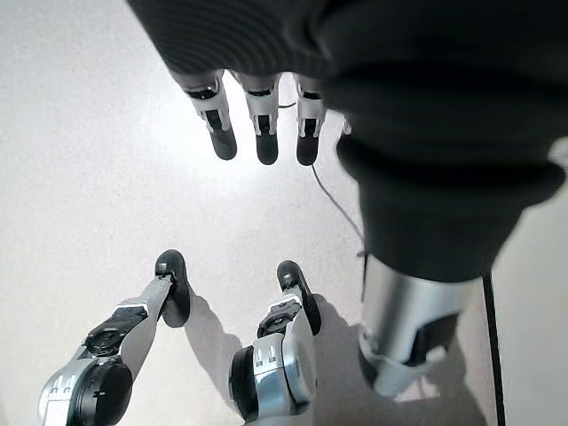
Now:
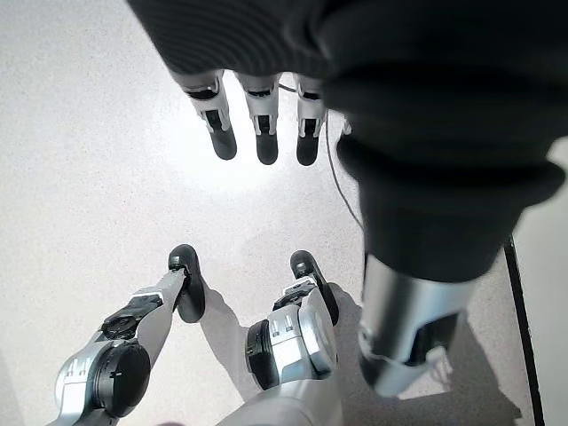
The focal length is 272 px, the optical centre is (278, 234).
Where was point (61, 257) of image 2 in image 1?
[45, 258]
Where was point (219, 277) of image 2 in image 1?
[206, 284]
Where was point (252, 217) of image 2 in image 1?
[240, 226]
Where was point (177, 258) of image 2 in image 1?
[164, 265]
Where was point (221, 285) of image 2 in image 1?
[207, 291]
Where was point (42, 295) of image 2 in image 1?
[25, 295]
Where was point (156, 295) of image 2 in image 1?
[141, 308]
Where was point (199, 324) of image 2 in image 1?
[183, 328]
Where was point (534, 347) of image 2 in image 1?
[502, 359]
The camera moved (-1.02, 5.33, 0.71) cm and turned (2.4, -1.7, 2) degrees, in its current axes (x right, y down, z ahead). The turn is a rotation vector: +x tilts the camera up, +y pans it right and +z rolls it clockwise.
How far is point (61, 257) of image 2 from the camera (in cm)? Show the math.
Same point in image 1: (45, 258)
Lens distortion: too large to triangulate
Depth ≈ 74.9 cm
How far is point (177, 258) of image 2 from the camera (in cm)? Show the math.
Same point in image 1: (164, 265)
Lens distortion: small
With the camera's turn undone = (164, 265) rotated by (-2.4, 1.7, -2) degrees = (174, 280)
Disparity in y = 280 − 258 = 22 px
Pixels from centre = 280 − 234 = 46 px
Depth = (focal length × move down − pixels from centre × move ahead) ÷ disparity = (272 × 5.33 − 46 × 0.71) ÷ 22 = (1449.76 − 32.66) ÷ 22 = 1417.1 ÷ 22 = 64.4 cm
